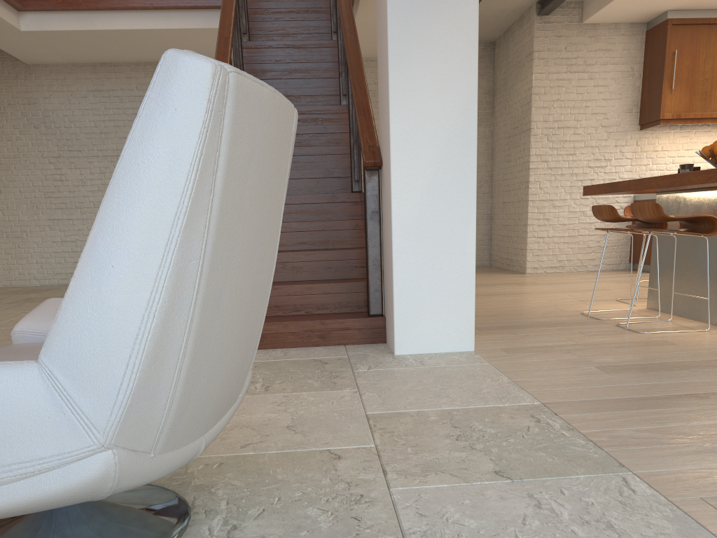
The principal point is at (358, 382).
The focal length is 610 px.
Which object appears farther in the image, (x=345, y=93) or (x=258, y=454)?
(x=345, y=93)

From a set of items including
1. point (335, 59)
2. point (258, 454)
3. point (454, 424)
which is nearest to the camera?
point (258, 454)

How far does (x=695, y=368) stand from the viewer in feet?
9.30

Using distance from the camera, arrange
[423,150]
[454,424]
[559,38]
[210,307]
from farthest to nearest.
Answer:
1. [559,38]
2. [423,150]
3. [454,424]
4. [210,307]

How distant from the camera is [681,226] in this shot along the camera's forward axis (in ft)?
12.7

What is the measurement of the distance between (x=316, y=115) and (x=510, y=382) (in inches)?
138

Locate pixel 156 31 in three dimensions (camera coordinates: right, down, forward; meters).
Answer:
(-2.27, -3.94, 6.85)

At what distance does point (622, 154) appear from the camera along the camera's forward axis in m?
7.38

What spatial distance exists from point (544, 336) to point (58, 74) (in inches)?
303

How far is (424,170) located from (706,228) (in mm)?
1807

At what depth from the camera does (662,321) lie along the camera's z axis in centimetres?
406

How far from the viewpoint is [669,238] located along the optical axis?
14.1ft

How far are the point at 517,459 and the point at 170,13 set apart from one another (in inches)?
276

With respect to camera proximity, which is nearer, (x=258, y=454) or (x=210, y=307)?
(x=210, y=307)

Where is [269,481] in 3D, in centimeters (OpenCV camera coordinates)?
(-26, 29, 176)

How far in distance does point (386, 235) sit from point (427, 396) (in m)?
1.25

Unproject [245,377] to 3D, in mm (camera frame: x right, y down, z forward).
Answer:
(-274, -14, 1481)

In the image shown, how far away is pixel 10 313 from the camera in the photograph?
5740 millimetres

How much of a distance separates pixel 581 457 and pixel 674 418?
0.55m

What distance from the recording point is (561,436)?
6.69 feet

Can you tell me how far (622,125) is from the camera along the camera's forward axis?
23.9ft

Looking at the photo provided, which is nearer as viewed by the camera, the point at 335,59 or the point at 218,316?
the point at 218,316

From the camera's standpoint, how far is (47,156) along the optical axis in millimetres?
8288
